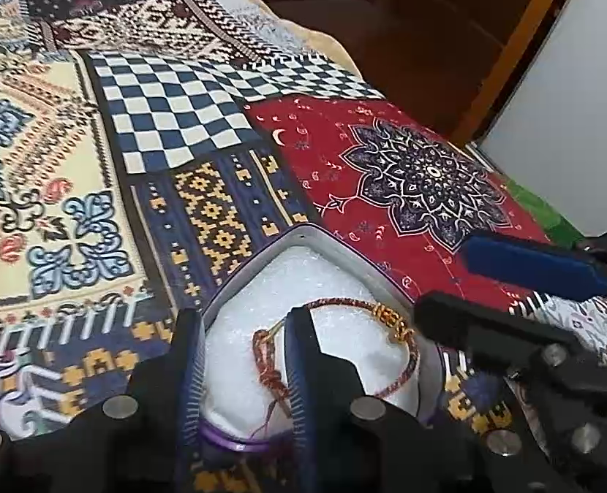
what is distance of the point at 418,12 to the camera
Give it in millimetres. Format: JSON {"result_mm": 1790}
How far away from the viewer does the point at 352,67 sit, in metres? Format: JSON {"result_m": 0.50}
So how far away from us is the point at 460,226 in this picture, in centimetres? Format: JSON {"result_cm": 26}
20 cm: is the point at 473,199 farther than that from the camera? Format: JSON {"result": true}
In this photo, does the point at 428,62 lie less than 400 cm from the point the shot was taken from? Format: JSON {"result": true}
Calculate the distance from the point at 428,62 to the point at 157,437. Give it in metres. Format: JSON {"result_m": 1.96}
